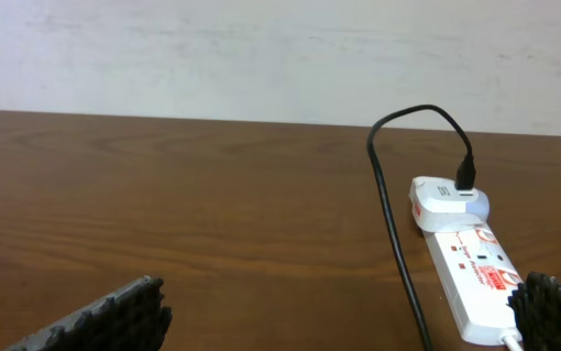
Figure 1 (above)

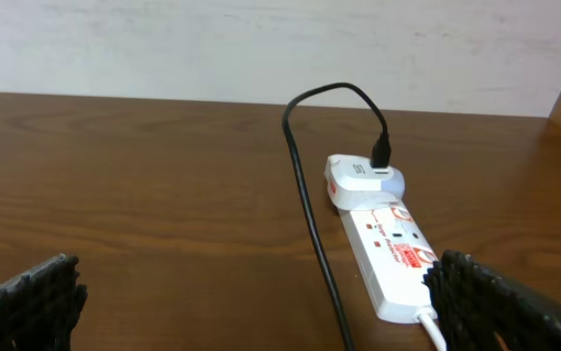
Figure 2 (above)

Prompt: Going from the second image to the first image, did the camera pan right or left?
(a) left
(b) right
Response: a

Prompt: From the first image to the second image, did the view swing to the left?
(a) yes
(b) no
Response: b

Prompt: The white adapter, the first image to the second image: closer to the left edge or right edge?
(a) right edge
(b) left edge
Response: b

